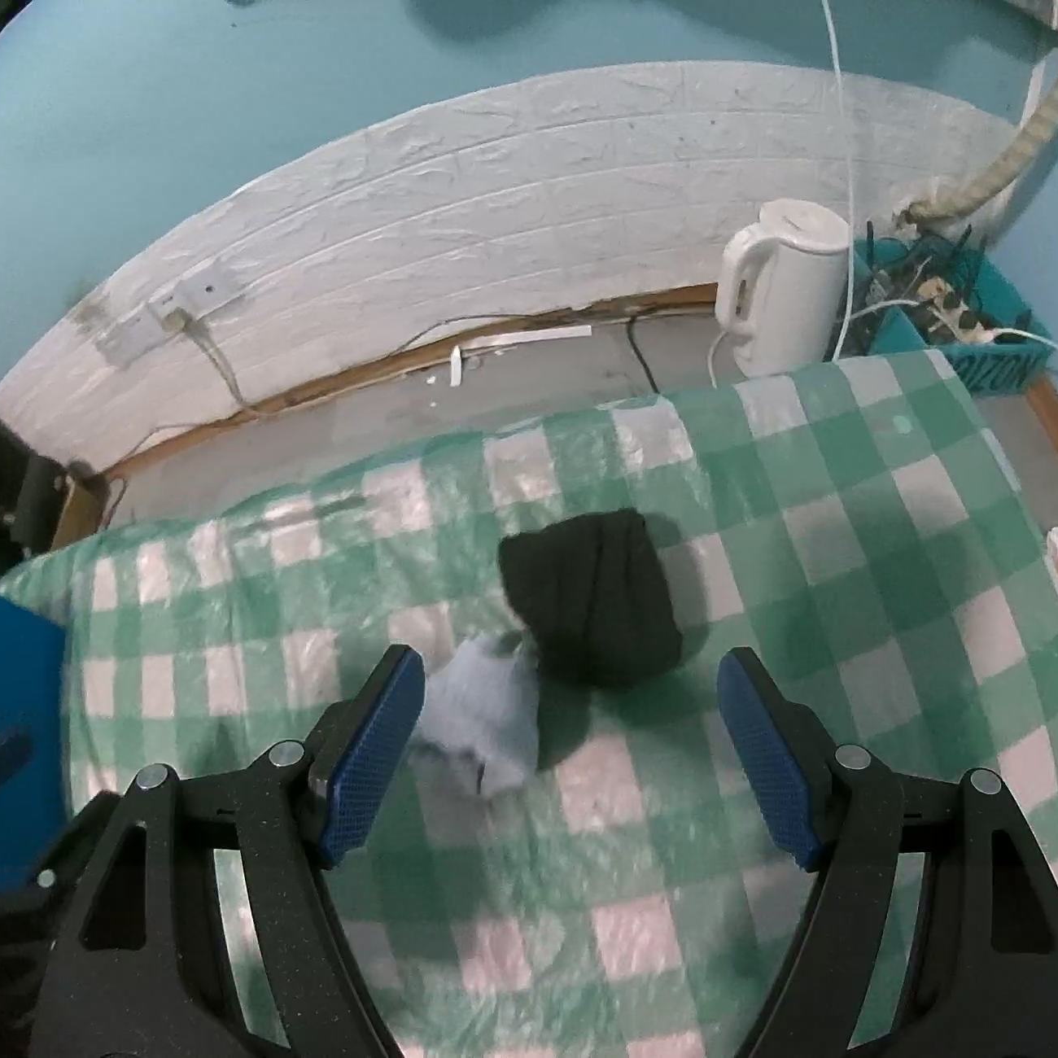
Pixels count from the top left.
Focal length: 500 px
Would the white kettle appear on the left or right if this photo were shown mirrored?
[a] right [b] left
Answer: [b]
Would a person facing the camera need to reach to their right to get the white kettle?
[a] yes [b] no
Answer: [b]
